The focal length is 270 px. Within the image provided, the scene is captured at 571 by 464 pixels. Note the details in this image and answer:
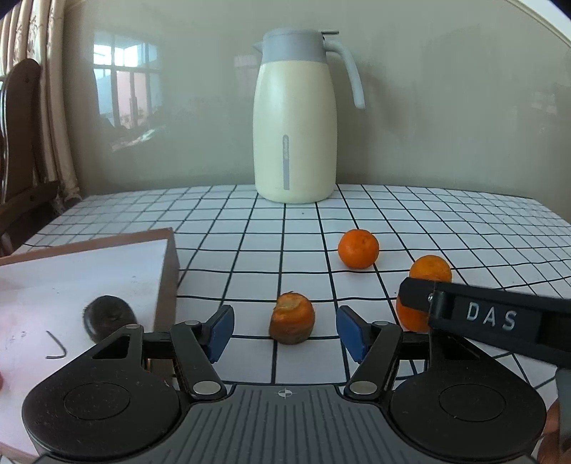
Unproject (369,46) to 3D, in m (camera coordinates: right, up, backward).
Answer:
(0.158, 0.379, -0.380)

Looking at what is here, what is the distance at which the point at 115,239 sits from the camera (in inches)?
8.59

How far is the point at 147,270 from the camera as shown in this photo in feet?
0.753

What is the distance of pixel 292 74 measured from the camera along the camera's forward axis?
12.23 inches

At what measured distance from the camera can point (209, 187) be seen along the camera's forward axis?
1.583ft

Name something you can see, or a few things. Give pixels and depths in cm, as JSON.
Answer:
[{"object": "shallow cardboard box", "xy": [89, 271], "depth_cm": 21.5}, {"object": "cream thermos jug", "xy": [294, 118], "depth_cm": 33.6}, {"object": "dark round fruit", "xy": [109, 316], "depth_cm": 15.5}]

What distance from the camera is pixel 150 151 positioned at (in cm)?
49.1

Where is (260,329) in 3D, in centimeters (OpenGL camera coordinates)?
(-1.9, -6.1, -19.1)

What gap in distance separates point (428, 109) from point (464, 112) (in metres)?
0.096

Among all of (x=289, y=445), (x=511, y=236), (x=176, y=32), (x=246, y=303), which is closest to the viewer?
(x=289, y=445)

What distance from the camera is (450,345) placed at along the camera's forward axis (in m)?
0.077

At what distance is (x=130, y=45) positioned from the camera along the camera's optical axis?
37.1 cm

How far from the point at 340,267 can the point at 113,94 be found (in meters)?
0.583

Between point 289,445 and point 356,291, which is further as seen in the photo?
point 356,291

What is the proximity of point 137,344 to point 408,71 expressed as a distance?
57.2cm

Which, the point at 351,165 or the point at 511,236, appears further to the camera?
the point at 351,165

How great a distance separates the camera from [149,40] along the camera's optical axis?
0.371 m

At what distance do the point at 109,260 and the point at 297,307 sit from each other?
185 millimetres
